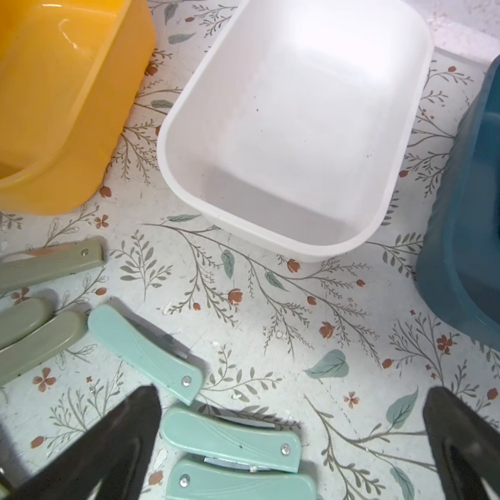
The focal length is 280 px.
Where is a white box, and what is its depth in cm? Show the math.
Position in the image: (173, 143)
Edges: (188, 81), (406, 147)
Apparent span = √((406 - 188)² + (147 - 81)²) = 228 px
Physical span ≈ 16.6 cm
Depth = focal length · physical span / apparent span = 280 · 16.6 / 228 = 20.4 cm
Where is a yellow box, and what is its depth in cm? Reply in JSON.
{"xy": [25, 181], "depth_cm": 18.0}
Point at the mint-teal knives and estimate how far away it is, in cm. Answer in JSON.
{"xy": [231, 440], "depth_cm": 19.5}
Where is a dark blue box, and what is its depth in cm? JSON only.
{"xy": [441, 259], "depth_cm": 18.3}
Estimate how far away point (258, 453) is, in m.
0.19
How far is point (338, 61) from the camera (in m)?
0.30
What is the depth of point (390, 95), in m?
0.29
